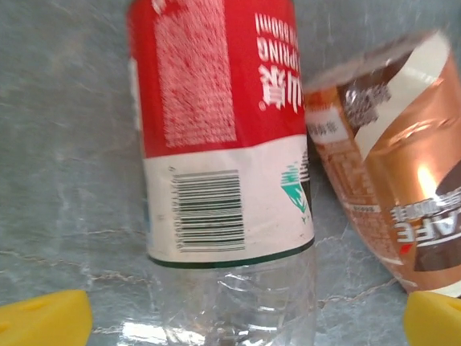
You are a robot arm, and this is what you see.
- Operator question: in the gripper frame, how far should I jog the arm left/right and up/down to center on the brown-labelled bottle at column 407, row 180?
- Right: 5.9 centimetres / up: 2.4 centimetres.
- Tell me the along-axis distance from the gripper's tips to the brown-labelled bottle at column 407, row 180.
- Approx. 3.8 centimetres.
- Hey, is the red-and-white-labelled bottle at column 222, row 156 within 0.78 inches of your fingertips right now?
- No.
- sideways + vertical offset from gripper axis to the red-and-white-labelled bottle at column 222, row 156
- Left: 0.8 centimetres / up: 3.8 centimetres.
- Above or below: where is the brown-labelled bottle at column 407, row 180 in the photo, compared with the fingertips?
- Above.
